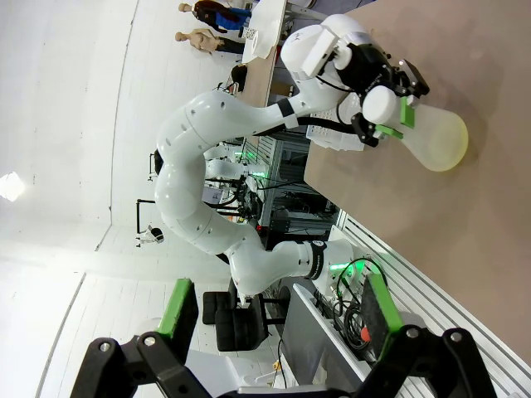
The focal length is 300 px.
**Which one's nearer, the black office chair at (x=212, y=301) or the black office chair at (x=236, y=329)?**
the black office chair at (x=236, y=329)

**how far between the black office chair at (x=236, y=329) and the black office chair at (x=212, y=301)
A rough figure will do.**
approx. 0.60 m

